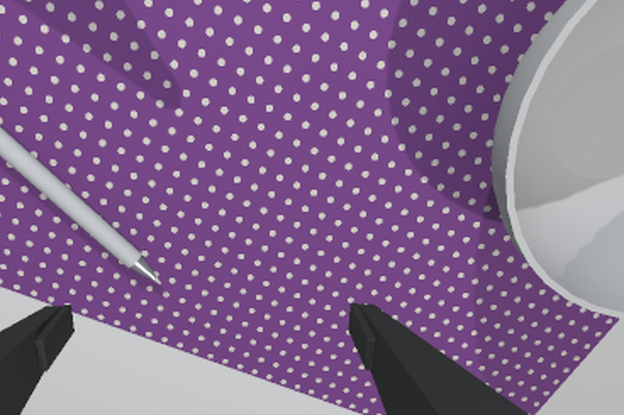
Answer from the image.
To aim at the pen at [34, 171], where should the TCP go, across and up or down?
Slide 9.4 cm left and 2.9 cm up.
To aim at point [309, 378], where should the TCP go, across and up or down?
Slide 5.1 cm right and 10.7 cm down.
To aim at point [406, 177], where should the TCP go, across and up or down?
Slide 9.5 cm right and 2.4 cm up.
